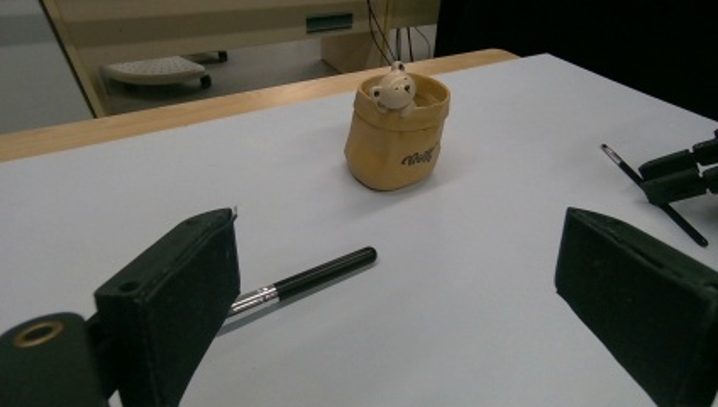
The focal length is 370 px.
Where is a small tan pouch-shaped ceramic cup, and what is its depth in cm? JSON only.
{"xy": [392, 148], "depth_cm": 29.0}
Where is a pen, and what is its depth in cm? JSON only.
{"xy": [666, 207], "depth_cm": 32.1}
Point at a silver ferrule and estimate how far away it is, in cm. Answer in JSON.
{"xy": [254, 301], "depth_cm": 21.9}
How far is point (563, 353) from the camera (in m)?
0.216
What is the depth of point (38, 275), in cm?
23.4
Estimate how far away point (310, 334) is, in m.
0.215
